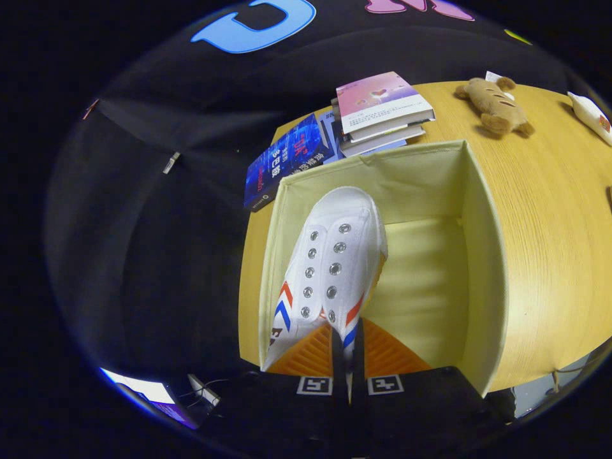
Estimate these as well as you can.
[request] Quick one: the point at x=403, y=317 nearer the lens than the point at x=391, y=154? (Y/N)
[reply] N
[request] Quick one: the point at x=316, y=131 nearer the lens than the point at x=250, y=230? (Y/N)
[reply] Y
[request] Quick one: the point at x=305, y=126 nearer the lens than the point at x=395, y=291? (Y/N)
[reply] N
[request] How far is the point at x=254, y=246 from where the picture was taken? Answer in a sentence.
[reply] I'd say 501 mm.
